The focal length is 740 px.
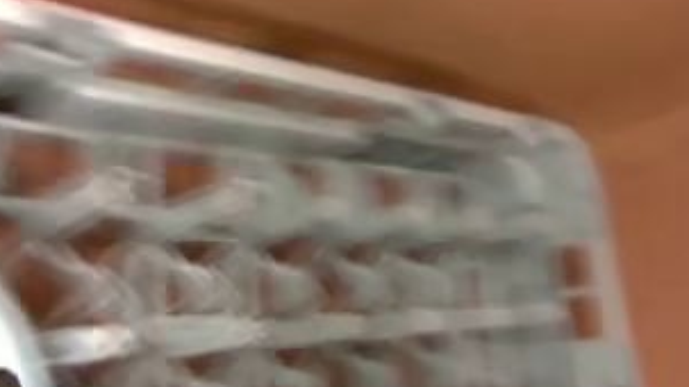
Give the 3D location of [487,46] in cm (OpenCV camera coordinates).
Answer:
(9.1, -9.3, 45.6)

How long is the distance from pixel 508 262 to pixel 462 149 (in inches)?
3.35

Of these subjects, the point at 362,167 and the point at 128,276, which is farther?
the point at 362,167

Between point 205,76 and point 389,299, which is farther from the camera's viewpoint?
point 389,299

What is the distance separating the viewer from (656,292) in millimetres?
555

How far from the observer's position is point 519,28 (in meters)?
0.44

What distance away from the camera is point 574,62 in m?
0.49

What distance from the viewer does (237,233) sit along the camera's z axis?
37.4 centimetres

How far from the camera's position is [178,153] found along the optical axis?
1.177ft

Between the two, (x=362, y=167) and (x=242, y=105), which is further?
(x=362, y=167)

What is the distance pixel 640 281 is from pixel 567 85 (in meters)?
0.17

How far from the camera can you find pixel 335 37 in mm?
433

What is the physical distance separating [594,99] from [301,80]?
30.3cm

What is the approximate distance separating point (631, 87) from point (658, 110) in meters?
0.04

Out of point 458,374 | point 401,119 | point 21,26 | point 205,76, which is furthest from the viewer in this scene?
point 458,374

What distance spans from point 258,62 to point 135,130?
0.225 ft

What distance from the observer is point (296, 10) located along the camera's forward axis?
15.75 inches

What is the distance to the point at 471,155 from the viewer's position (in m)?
0.46

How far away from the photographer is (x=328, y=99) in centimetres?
35.6

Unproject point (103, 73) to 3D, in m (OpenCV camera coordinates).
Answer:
(-0.096, -0.048, 0.295)

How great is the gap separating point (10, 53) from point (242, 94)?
3.97 inches

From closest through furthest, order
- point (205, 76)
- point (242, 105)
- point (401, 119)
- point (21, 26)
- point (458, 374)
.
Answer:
point (21, 26), point (205, 76), point (242, 105), point (401, 119), point (458, 374)

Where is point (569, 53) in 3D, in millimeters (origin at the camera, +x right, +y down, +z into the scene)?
(149, -92, 474)
